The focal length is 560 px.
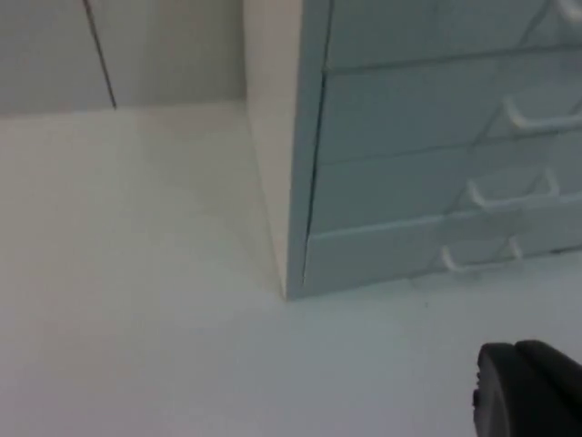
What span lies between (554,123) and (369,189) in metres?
0.132

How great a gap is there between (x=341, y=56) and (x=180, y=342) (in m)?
0.295

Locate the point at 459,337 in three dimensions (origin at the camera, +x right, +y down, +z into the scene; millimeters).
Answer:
(148, 97, 502)

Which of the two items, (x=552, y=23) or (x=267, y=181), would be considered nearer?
(x=552, y=23)

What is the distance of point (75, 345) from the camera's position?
19.13 inches

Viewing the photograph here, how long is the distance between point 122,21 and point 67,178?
0.567ft

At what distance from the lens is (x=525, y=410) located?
0.089 metres

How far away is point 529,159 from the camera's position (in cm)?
42.2

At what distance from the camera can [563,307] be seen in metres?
0.524

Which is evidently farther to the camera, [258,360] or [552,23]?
[258,360]

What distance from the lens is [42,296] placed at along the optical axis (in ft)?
1.683

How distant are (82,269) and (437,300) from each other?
33.6cm

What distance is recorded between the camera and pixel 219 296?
1.701 feet

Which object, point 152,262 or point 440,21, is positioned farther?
point 152,262

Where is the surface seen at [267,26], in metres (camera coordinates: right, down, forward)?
(-0.019, -0.147, 0.409)

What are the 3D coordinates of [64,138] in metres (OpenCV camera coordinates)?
(-0.258, -0.100, 0.629)

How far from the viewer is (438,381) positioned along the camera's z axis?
0.477 meters

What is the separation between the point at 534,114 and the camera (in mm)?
379

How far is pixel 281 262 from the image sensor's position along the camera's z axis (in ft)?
1.654

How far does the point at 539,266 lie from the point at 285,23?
36.4 centimetres

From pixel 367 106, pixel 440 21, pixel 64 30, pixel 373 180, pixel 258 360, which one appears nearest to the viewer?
pixel 440 21

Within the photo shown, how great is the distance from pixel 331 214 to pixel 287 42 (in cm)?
14.0

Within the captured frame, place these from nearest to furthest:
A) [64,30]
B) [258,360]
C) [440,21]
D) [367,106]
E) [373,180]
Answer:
[440,21], [367,106], [373,180], [258,360], [64,30]
